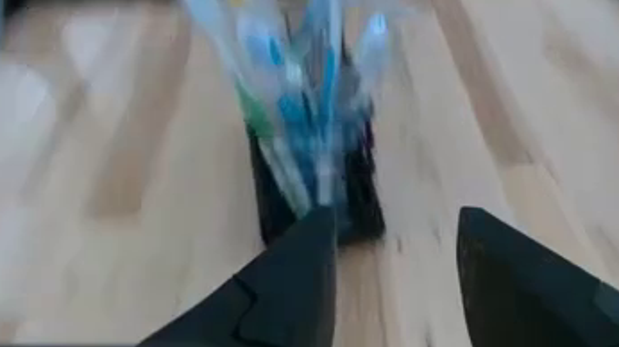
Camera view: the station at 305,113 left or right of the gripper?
left
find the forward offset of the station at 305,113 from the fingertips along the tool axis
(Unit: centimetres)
21.5
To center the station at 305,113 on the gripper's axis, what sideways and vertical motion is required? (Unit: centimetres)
left 3.1, down 5.1
